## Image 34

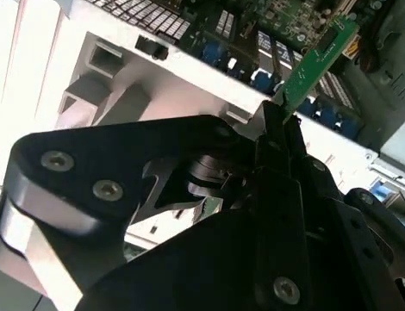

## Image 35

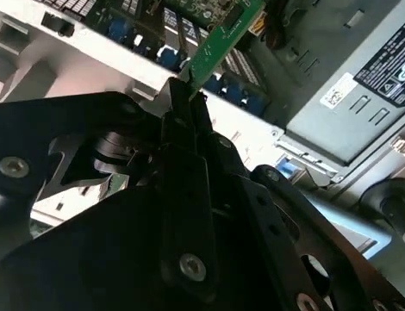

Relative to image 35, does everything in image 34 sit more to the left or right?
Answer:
right
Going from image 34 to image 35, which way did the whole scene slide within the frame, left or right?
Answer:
left
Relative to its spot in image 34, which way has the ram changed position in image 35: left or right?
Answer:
left
